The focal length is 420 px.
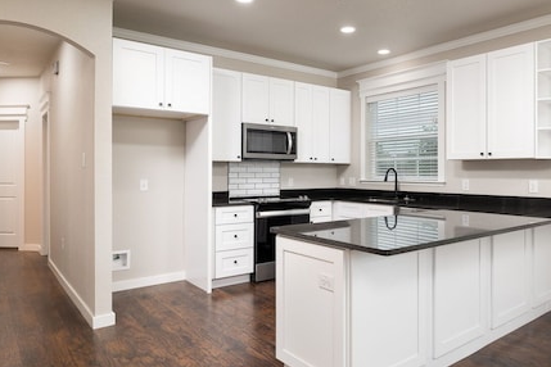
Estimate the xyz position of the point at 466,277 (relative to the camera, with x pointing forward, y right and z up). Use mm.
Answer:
(2622, 1239, -610)

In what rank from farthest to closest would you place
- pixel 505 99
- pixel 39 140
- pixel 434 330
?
1. pixel 39 140
2. pixel 505 99
3. pixel 434 330

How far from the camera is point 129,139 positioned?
459cm

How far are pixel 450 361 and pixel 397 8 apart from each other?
114 inches

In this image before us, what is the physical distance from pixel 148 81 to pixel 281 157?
70.8 inches

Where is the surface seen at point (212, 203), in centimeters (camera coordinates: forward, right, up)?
(457, -64, -20)

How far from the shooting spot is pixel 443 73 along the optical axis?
4615 mm

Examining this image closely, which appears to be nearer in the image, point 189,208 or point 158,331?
point 158,331

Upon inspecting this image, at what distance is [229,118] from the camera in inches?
190

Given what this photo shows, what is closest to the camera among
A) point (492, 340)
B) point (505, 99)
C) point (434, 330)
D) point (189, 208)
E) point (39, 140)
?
point (434, 330)

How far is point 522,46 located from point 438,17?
80 cm

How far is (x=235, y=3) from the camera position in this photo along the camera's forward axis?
3.67 meters

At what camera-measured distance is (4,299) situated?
4488mm

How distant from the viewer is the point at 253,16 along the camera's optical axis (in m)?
3.96

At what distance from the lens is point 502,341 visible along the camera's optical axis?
115 inches

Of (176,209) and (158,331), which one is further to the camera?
(176,209)

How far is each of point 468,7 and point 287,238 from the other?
2698mm

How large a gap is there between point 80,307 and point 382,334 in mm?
2953

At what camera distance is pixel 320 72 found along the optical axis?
19.5 ft

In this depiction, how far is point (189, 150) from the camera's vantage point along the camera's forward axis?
478 cm

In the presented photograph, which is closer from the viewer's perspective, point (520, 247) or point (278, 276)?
point (278, 276)

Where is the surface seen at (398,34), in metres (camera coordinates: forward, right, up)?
(4.32, 1.31, 1.59)

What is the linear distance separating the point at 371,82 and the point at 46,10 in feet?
12.2
